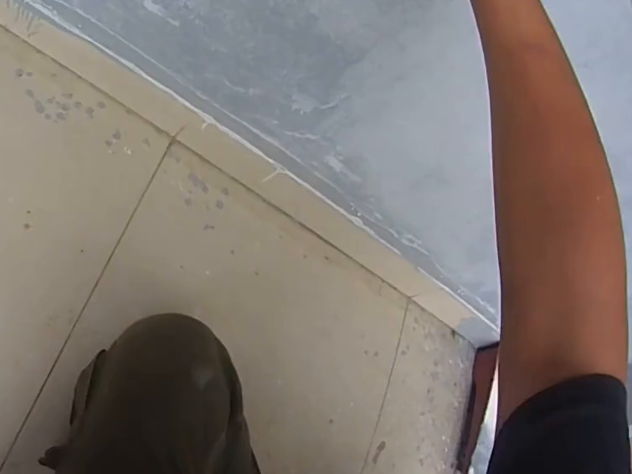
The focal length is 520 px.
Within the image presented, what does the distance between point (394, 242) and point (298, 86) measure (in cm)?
38.8

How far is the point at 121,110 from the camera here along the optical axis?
0.77 m

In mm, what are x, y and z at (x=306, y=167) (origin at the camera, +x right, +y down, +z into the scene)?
(-15, -111, 830)

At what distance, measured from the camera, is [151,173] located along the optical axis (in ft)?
2.54

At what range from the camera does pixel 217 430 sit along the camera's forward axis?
1.914 ft

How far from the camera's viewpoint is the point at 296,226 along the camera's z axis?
3.088ft

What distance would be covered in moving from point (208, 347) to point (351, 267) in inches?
17.78

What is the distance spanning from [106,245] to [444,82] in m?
0.52

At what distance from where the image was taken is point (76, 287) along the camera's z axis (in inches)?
26.07

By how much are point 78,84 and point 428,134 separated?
548 millimetres

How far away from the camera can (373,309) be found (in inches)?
40.12

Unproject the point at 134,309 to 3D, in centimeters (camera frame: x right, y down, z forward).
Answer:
(-25.8, 10.8, 71.0)

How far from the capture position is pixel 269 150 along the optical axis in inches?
32.46

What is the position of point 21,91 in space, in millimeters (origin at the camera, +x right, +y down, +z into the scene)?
(-440, -218, 664)

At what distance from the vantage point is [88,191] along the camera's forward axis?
2.291ft

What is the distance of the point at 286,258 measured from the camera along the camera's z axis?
90.5 centimetres
